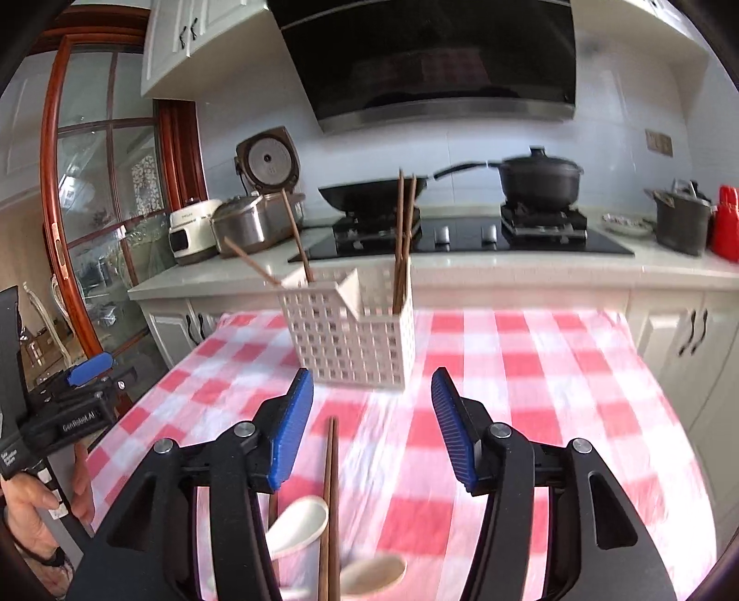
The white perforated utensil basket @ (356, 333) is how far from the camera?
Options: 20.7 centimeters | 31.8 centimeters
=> 31.8 centimeters
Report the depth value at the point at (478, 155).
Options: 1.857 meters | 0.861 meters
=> 0.861 meters
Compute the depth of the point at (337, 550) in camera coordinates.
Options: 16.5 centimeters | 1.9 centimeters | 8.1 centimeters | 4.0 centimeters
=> 16.5 centimeters
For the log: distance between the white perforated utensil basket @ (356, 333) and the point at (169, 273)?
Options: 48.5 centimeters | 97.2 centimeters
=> 97.2 centimeters
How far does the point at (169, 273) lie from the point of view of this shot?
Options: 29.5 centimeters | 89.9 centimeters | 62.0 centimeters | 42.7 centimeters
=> 89.9 centimeters
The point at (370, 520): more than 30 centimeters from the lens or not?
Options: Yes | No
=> No
